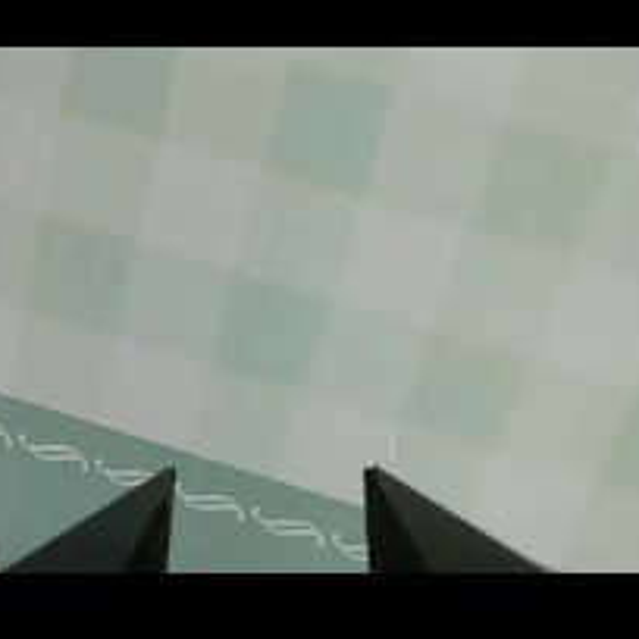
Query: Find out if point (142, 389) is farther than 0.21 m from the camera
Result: yes
